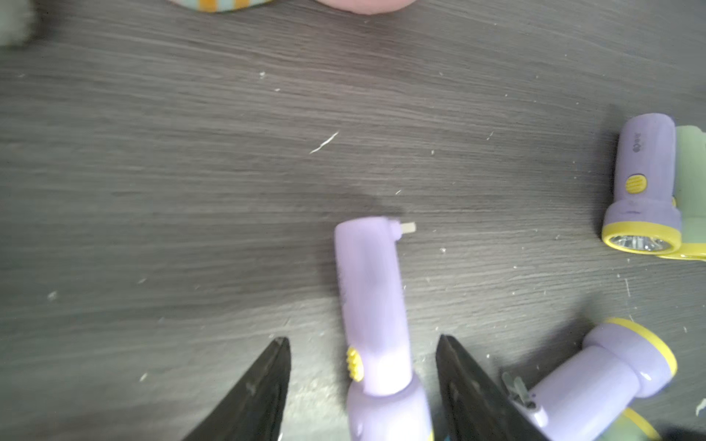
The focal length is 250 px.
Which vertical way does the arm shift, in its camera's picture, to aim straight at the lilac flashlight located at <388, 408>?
Direction: down.

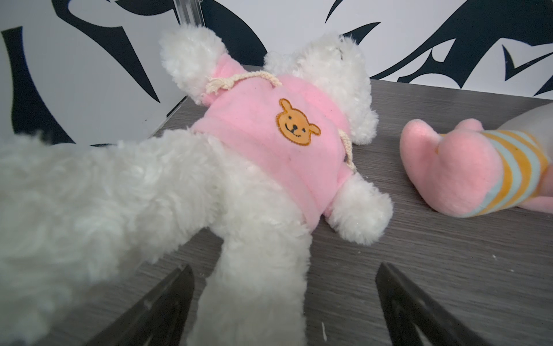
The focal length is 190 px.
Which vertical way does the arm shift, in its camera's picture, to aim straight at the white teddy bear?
Direction: up.

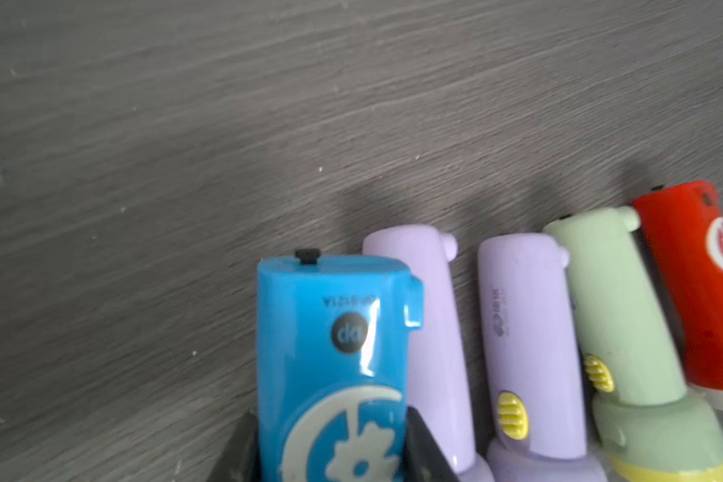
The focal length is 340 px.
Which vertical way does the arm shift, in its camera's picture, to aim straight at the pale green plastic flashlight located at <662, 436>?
Direction: down.

